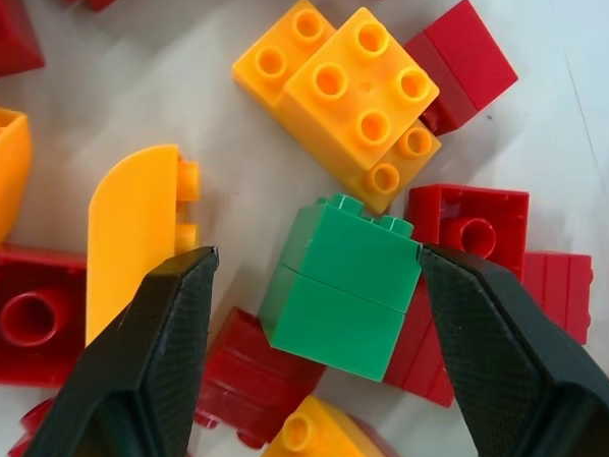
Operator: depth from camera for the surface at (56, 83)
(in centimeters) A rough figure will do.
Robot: It's about 10 centimeters away.
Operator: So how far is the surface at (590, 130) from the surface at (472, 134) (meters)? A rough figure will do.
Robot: roughly 0.05 meters
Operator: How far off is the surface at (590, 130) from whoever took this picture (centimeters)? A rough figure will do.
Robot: Close to 15 centimeters.
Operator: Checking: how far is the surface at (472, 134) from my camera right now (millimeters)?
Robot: 136 millimeters.
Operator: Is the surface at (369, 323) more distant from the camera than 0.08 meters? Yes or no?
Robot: Yes.
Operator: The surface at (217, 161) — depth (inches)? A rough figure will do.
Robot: 5 inches, roughly.
